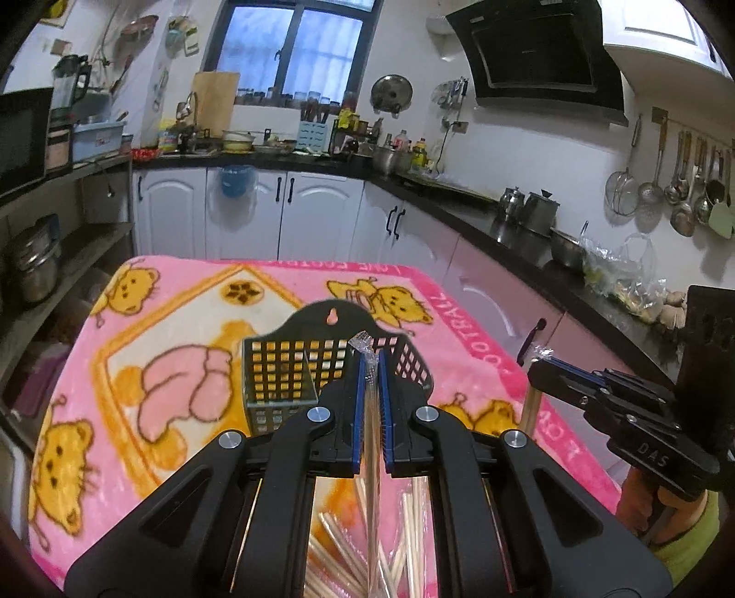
Measured from the camera, point (461, 365) is 0.458m away.
The camera sees point (459, 182) at a depth of 1.512m.
Between point (466, 141) and point (156, 209), the one more in the foreground is point (156, 209).
Relative to the camera, point (389, 122) sits at a depth of 1.743m.
In this image, the depth of point (147, 207) is roughly 1.065m.
Point (281, 388) lies at roughly 0.291m from the camera.
Going straight from point (461, 365) to point (281, 388) covers 0.306m.
